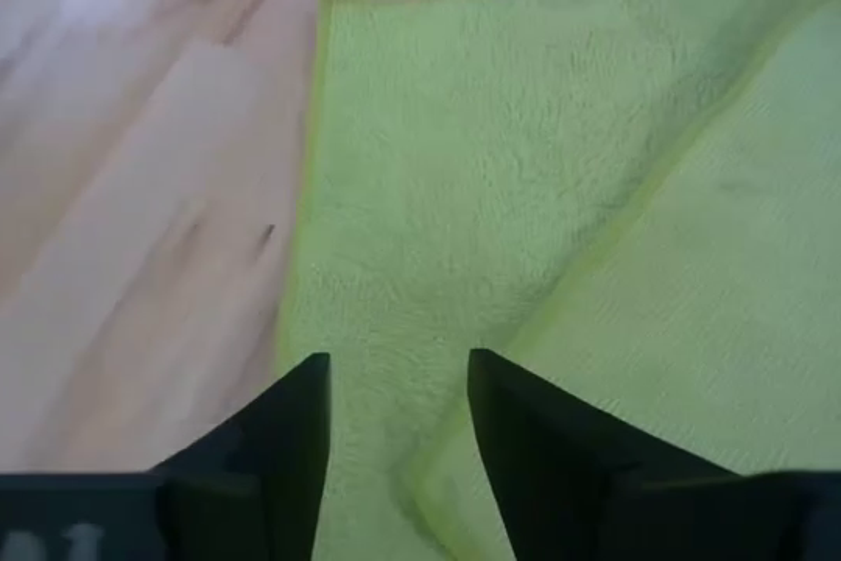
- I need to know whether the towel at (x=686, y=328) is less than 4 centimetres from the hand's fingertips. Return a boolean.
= false
